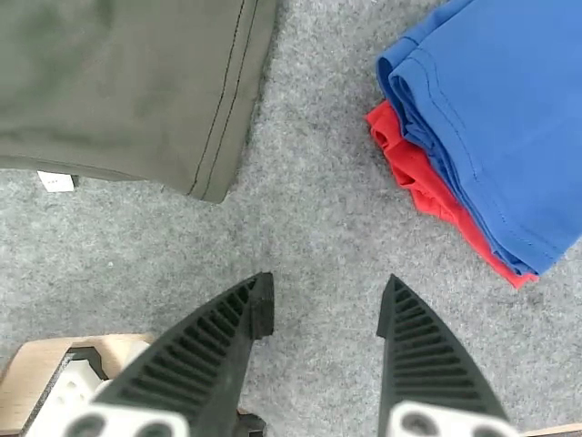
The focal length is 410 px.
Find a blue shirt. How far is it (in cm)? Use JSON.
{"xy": [509, 108], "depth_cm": 22.3}
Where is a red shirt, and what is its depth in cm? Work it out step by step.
Location: (409, 163)
Opposite edges: (367, 114), (514, 287)
Apparent size = √((514 − 367)² + (287 − 114)²) = 227 px
Actual size ≈ 13.9 cm
Distance = focal length × actual size ÷ apparent size = 410 × 13.9 ÷ 227 = 25.1 cm
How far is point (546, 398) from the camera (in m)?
0.29
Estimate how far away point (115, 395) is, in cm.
8.1
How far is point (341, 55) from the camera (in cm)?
23.6
